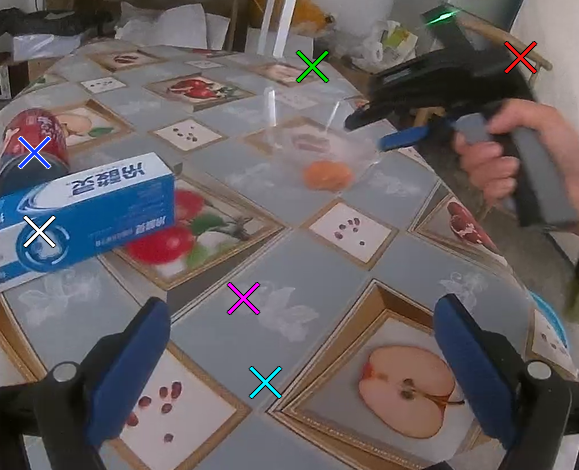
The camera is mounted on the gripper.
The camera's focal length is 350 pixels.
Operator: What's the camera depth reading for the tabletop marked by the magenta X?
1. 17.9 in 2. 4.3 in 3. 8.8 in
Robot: 3. 8.8 in
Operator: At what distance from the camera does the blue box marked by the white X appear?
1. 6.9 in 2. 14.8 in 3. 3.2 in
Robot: 1. 6.9 in
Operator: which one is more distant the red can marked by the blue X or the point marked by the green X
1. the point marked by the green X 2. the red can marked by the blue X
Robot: 1. the point marked by the green X
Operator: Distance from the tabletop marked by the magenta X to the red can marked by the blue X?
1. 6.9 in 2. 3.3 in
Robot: 1. 6.9 in
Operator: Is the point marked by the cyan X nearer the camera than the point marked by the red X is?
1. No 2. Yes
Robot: 2. Yes
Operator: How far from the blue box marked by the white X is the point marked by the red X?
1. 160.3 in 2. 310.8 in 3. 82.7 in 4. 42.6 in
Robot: 3. 82.7 in
